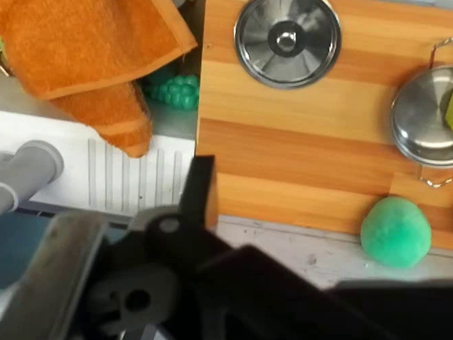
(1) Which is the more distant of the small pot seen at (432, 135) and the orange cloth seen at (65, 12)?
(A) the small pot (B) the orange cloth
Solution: A
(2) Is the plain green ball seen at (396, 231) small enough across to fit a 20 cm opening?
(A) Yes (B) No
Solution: A
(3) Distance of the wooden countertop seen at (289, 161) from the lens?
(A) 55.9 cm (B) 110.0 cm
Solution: A
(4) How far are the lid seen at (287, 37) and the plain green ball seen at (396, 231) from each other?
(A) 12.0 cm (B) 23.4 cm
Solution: B
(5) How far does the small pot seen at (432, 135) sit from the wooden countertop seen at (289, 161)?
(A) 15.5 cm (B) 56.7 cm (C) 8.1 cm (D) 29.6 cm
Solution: A
